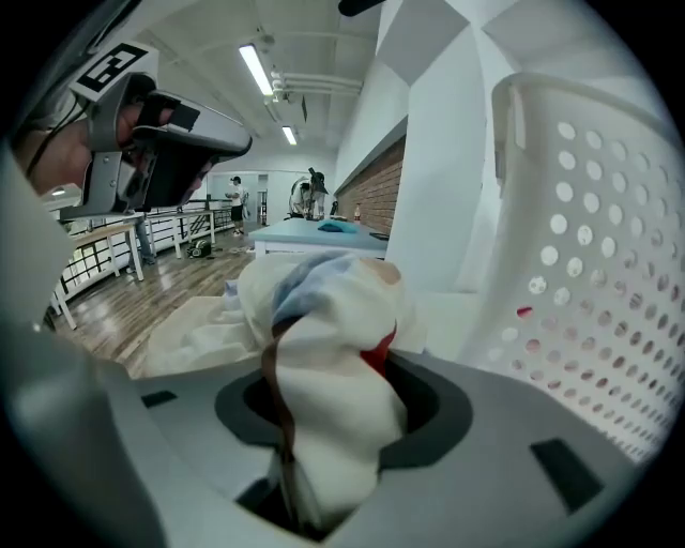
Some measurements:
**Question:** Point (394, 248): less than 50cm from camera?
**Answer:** No.

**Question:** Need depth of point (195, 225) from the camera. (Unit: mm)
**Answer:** Around 3334mm.

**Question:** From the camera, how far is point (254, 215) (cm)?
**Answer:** Around 448.3cm.

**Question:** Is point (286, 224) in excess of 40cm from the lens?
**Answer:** Yes.

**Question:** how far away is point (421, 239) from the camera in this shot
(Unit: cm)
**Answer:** Around 43.0cm.

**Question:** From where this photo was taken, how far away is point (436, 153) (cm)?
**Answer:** Around 34.4cm.

